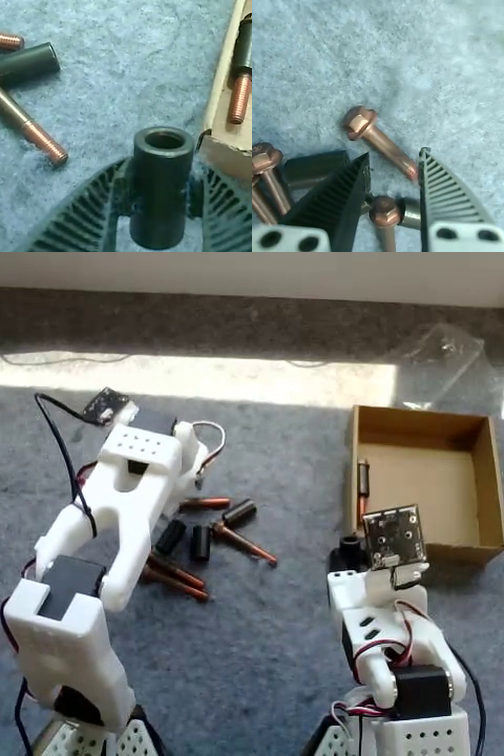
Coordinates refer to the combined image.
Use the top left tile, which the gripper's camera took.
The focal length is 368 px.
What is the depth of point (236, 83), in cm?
22.4
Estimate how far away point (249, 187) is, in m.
0.20
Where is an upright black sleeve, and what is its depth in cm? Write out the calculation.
Location: (159, 184)
Edges: (150, 249), (166, 126)
Size in the image = √((166 − 150)² + (249 − 126)²) = 124 px
Physical size ≈ 4.1 cm
Distance = focal length × physical size ÷ size in the image = 368 × 4.1 ÷ 124 = 12.2 cm
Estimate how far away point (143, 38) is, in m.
0.24
